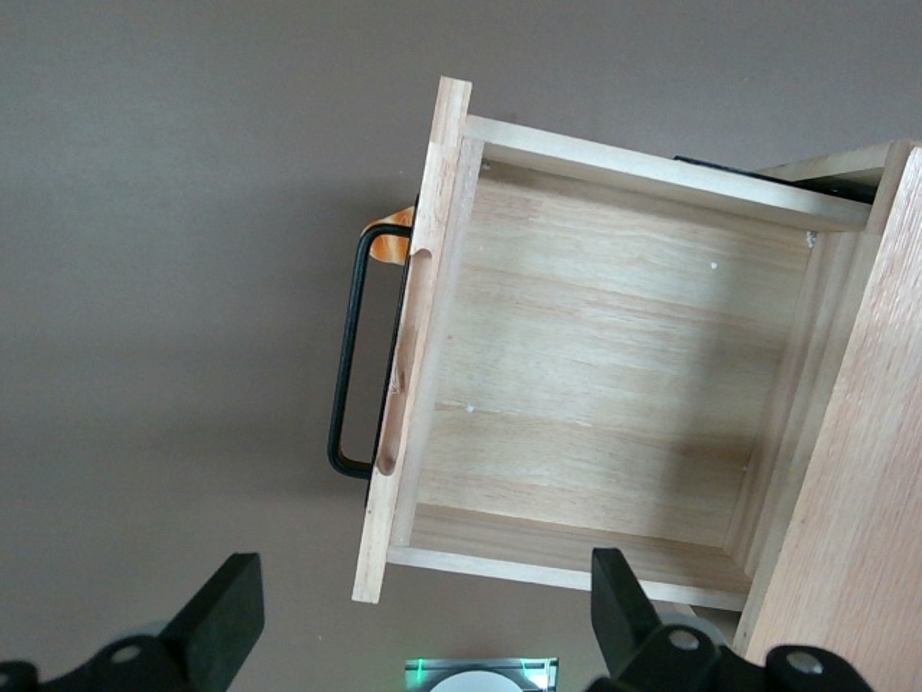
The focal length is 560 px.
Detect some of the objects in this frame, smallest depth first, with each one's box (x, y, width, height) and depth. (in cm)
- wooden drawer cabinet: [353, 79, 569, 571]; 41.7 cm
- orange object: [363, 206, 52, 59]; 56.9 cm

